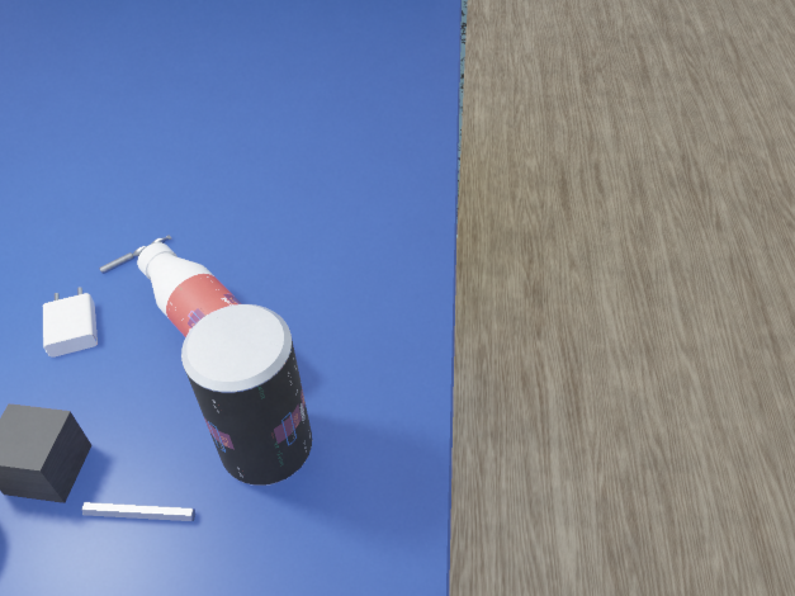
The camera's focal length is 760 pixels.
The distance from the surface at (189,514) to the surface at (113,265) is 258 mm.
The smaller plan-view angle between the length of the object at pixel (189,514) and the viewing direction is 84 deg.
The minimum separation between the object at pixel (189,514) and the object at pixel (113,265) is 220 mm.
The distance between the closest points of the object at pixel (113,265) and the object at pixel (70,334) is 24 mm.
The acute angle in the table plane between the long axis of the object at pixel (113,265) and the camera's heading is 54 deg.
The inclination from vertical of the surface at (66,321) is 90 deg.
